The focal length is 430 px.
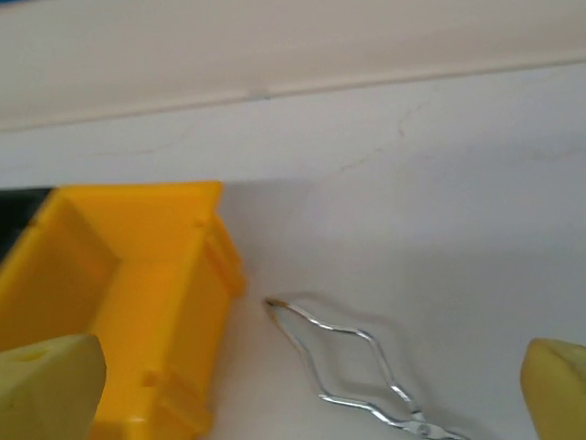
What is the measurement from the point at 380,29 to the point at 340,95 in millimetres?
76

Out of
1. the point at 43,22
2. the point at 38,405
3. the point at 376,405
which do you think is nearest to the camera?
the point at 38,405

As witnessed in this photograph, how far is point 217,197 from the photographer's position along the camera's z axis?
260 mm

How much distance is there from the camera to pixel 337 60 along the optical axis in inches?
17.56

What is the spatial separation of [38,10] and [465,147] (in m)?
0.439

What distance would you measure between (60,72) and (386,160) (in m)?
0.385

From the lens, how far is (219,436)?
0.243 metres

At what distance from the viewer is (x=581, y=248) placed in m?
0.270

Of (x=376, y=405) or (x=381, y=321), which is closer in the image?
(x=376, y=405)

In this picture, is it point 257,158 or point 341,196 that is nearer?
point 341,196

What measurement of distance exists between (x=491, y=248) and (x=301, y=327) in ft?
0.453

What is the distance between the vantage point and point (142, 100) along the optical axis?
19.78 inches

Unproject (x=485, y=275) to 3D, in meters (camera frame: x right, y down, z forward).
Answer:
(0.125, 0.036, 0.272)

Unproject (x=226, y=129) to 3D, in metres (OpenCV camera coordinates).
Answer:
(-0.067, -0.092, 0.432)

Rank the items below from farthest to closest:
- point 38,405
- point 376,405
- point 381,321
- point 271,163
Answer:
point 271,163
point 381,321
point 376,405
point 38,405

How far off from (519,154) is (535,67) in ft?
0.508

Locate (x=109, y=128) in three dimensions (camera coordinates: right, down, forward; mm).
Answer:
(-204, -103, 477)

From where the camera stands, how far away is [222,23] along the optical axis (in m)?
0.427

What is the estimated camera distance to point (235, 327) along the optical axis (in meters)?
0.285

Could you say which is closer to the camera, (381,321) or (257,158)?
(381,321)

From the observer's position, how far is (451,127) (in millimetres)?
368

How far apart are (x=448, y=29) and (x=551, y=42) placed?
10.6cm

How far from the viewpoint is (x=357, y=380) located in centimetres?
24.7
